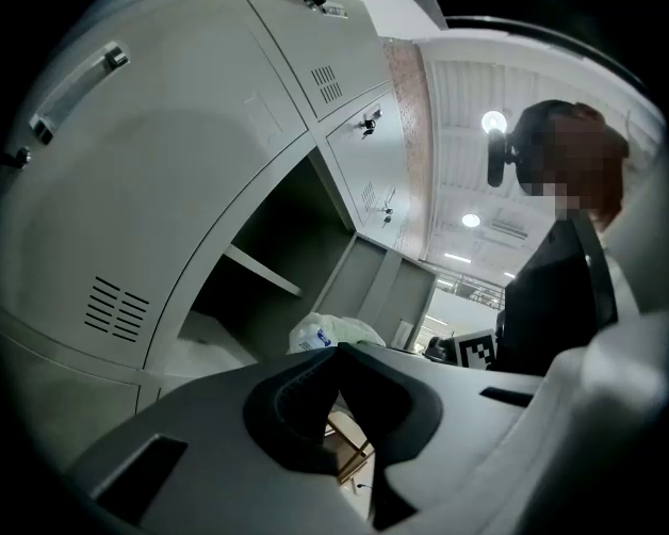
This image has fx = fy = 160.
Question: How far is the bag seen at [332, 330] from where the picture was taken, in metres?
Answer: 0.223 m

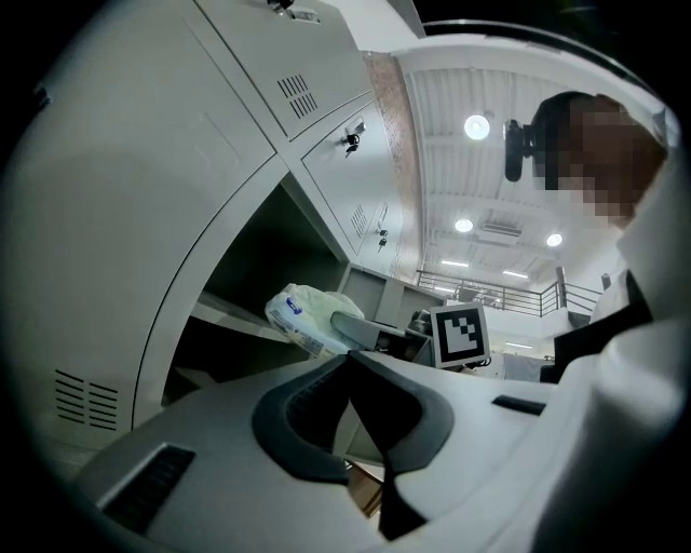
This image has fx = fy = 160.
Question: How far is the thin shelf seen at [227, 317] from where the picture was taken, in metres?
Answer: 0.209 m

